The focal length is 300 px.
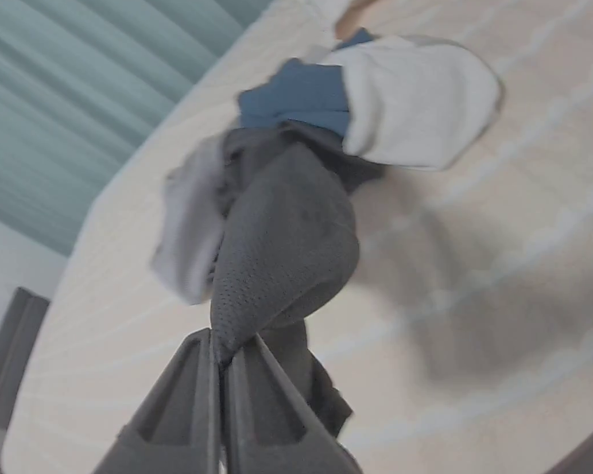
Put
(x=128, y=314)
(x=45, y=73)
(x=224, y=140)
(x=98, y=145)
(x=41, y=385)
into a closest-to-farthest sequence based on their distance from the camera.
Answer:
1. (x=224, y=140)
2. (x=128, y=314)
3. (x=41, y=385)
4. (x=45, y=73)
5. (x=98, y=145)

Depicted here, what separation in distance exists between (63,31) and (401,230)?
5.496 feet

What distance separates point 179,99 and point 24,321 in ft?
7.561

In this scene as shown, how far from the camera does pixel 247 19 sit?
1141 mm

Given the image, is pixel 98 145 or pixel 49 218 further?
pixel 49 218

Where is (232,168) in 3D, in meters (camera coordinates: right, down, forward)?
(-0.076, -0.081, 0.345)

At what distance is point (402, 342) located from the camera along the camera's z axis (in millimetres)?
231

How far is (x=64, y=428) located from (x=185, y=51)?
153.3 centimetres

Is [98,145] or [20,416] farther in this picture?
[98,145]

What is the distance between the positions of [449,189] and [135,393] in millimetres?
493

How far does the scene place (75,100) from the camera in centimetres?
122.6

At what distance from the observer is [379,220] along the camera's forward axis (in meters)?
0.288

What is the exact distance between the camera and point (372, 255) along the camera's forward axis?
0.278 meters

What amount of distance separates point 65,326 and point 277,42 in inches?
43.00

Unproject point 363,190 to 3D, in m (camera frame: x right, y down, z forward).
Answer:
(0.070, -0.046, 0.314)

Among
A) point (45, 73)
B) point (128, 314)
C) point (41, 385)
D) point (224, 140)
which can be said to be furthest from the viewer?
point (45, 73)

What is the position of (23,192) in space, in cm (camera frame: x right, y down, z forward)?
(-209.3, -25.8, 166.3)

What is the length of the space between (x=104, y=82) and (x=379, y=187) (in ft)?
5.210

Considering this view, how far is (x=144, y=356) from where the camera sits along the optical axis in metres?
0.433

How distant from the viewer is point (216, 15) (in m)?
1.091

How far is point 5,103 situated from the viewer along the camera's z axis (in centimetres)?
109.4

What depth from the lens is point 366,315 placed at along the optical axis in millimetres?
258

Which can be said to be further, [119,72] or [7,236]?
[7,236]
